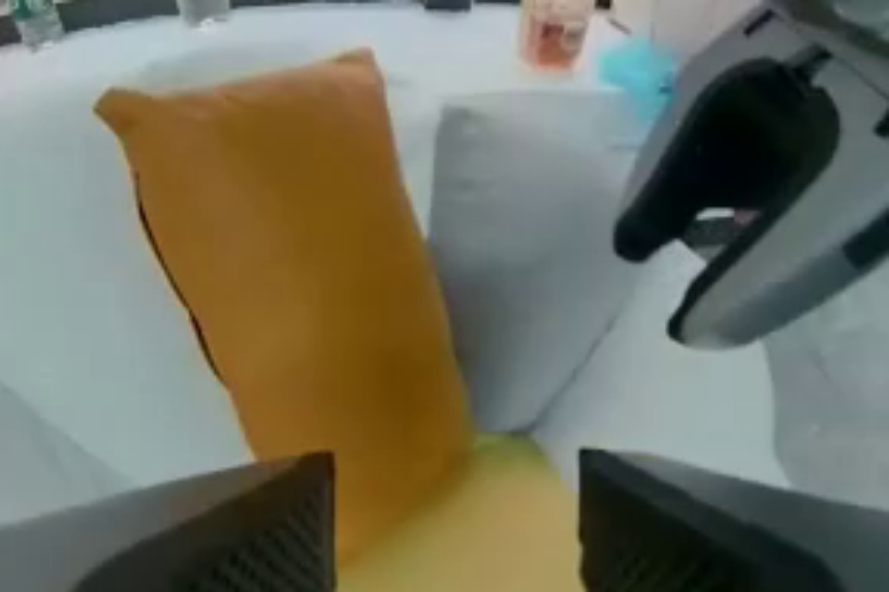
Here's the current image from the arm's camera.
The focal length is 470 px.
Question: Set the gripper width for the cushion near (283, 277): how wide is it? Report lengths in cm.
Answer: About 17.1 cm, judging by the image.

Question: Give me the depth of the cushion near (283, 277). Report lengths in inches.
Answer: Maybe 11.5 in.

